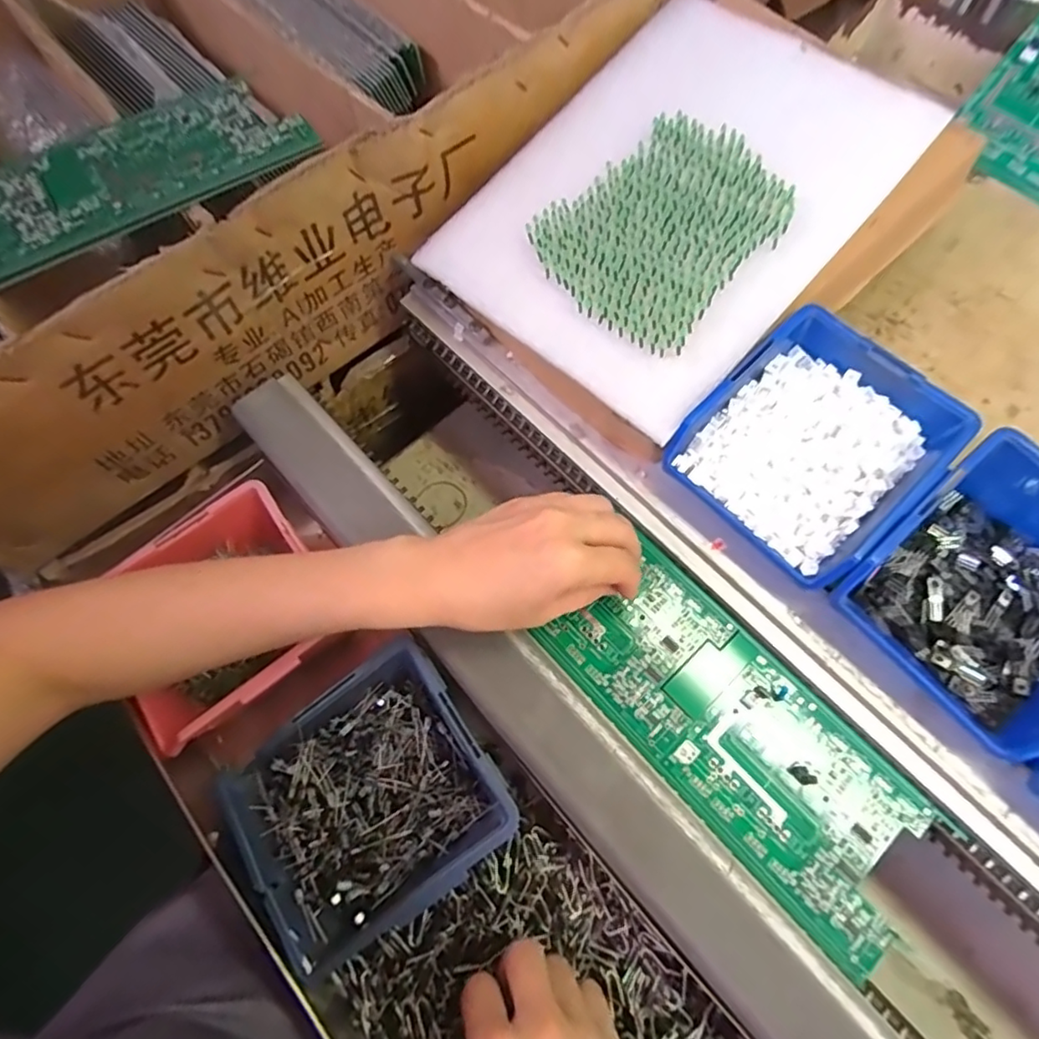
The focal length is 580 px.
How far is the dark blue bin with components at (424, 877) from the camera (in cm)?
32.5
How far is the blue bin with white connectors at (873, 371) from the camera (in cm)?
34.5
